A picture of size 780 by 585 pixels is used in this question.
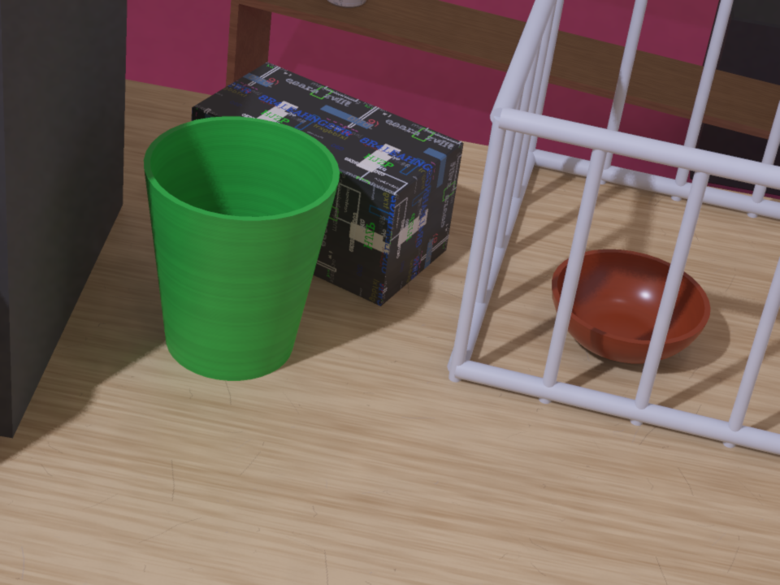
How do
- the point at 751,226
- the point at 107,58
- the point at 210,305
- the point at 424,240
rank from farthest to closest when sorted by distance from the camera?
the point at 751,226 > the point at 424,240 > the point at 107,58 > the point at 210,305

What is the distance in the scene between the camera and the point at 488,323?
849 mm

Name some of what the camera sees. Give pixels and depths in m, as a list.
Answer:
- cup [231, 260]: 0.734 m

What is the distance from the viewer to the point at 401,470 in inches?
29.51

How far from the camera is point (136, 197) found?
907 mm

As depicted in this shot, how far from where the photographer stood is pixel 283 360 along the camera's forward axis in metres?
0.80

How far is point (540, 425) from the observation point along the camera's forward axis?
2.583 feet

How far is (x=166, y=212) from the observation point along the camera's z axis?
0.73m

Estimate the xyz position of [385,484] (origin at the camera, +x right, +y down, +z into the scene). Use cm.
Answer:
(-0.2, 8.7, 74.1)

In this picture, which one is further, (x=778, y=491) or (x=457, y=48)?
(x=457, y=48)

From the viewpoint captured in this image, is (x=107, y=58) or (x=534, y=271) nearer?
(x=107, y=58)

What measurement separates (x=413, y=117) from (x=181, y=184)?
212.5 cm

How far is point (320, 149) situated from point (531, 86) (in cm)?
12.5

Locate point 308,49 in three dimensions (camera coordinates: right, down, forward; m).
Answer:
(-0.153, -0.455, 3.055)

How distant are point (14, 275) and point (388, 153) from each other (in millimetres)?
225

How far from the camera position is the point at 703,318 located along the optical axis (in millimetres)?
826

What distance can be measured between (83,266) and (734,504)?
0.34 metres

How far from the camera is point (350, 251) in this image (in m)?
0.84
